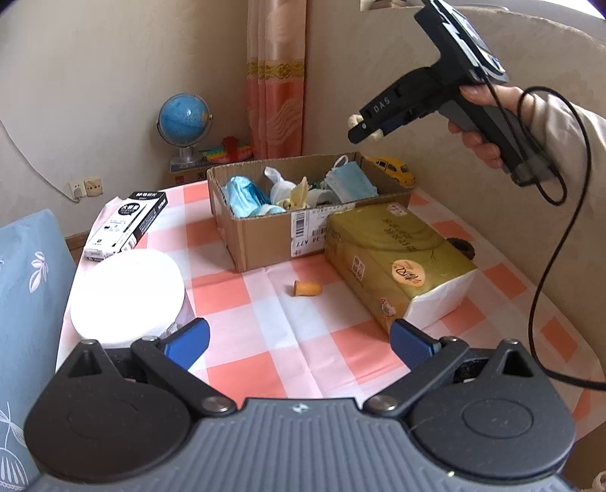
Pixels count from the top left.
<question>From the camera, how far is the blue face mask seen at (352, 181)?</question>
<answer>34 cm.</answer>
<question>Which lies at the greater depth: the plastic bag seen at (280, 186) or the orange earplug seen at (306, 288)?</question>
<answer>The plastic bag.</answer>
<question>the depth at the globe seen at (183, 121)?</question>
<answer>89 cm.</answer>
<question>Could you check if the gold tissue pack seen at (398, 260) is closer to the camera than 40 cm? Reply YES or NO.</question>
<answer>YES.</answer>
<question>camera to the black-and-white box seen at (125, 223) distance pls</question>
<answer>34 cm.</answer>
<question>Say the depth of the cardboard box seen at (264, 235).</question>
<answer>28 cm.</answer>
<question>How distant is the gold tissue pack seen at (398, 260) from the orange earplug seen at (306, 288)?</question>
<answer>9 cm.</answer>
